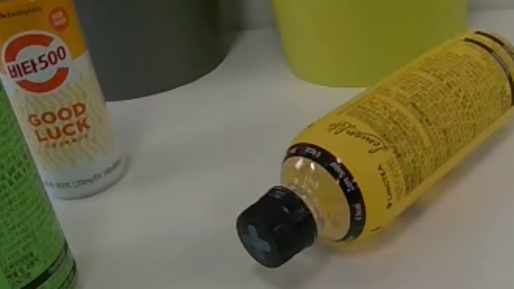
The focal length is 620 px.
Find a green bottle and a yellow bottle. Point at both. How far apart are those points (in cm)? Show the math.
Green bottle: at (11, 258), depth ≈ 26.8 cm
Yellow bottle: at (358, 167), depth ≈ 28.1 cm
Difference across the image ≈ 15.8 cm
Depth difference = 28.1 − 26.8 = 1.3 cm
Total distance = √(difference across the image² + depth difference²) = √(15.8² + 1.3²) = 15.9 cm
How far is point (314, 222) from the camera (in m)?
0.28
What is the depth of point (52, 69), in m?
0.35
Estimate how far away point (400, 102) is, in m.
0.31
